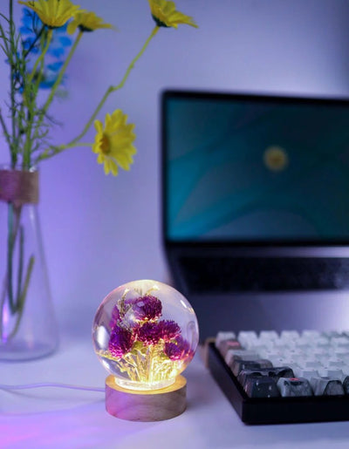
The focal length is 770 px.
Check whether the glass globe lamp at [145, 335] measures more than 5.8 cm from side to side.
Yes
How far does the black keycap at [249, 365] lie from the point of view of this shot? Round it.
58 cm
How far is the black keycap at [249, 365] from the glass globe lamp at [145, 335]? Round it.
8 cm
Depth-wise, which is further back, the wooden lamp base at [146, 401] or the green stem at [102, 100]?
The green stem
